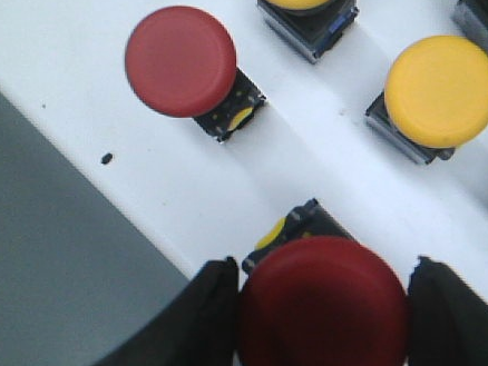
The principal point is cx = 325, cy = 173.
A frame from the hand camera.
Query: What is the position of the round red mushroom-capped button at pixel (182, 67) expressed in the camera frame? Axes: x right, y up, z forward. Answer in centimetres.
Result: (-4.9, 3.6, 18.7)
